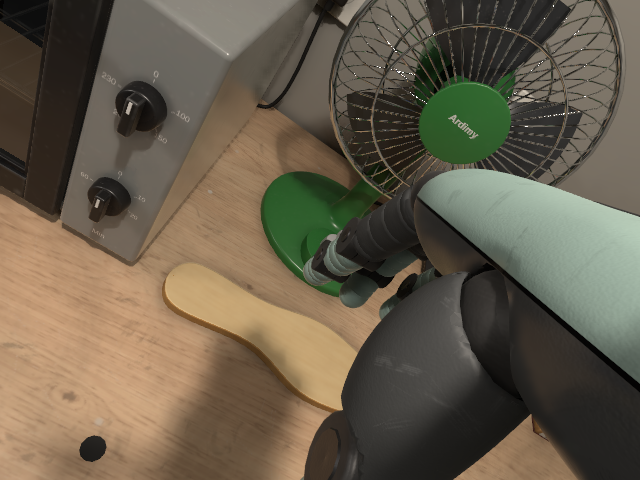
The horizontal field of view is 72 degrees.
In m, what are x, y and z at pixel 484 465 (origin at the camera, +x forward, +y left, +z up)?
(0.546, -0.202, -0.277)

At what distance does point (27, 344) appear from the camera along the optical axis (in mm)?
356

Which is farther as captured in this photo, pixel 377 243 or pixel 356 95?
pixel 356 95

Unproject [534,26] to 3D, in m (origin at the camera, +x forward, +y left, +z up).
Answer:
(0.366, -0.177, 0.176)

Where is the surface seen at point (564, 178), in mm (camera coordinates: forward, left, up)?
(453, -249, 63)

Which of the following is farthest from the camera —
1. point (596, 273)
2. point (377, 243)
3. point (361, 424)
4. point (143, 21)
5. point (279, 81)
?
point (279, 81)

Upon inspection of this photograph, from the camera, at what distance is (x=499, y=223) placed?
0.082 metres

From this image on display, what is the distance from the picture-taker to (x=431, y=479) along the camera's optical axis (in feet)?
0.265

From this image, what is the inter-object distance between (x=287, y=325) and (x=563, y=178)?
32.7 cm

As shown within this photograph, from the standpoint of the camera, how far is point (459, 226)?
92mm

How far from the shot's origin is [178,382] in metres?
0.403

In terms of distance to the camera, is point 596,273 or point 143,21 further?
point 143,21

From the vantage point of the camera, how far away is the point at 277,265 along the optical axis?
1.800ft

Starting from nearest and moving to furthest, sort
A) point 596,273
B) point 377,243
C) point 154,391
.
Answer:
point 596,273 < point 377,243 < point 154,391

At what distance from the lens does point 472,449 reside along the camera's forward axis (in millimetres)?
77

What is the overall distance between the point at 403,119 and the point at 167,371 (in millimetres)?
333

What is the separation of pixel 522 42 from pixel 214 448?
43.7 cm

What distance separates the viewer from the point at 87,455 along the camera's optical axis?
0.336 meters

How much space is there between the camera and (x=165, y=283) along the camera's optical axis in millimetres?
440

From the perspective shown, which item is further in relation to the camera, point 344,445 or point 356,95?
point 356,95

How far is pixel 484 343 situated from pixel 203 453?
37.3 centimetres

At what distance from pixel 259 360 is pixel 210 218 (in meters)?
0.181

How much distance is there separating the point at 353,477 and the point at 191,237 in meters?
0.446
